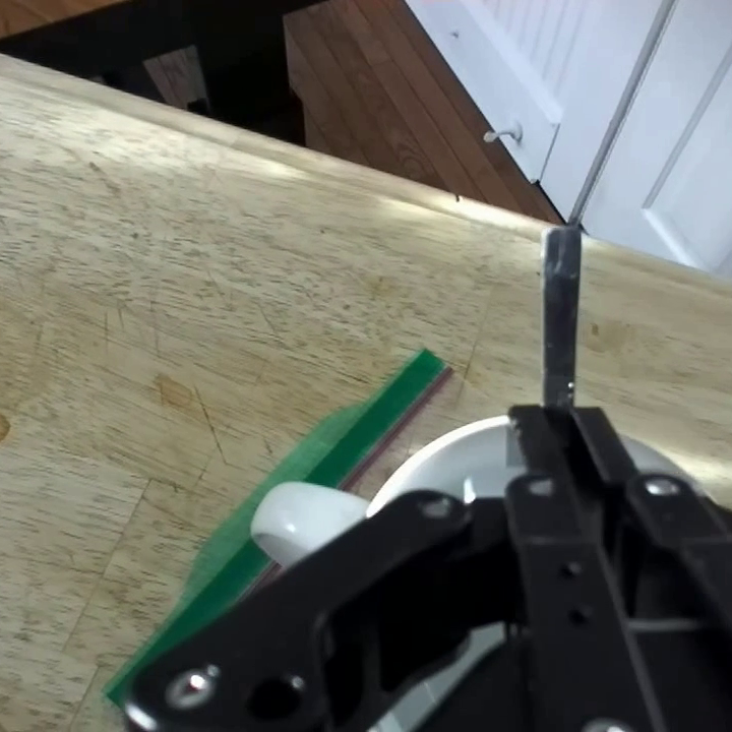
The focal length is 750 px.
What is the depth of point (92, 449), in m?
0.277
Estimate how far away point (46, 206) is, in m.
0.321
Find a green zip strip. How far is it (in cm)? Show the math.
Position in the image: (343, 440)
Opposite edges: (105, 693), (426, 351)
Apparent size = √((426 − 105)² + (693 − 351)²) = 469 px
Real size ≈ 16.5 cm
Distance from the camera = focal length × real size ÷ apparent size = 750 × 16.5 ÷ 469 = 26.4 cm
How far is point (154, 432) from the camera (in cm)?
28.2
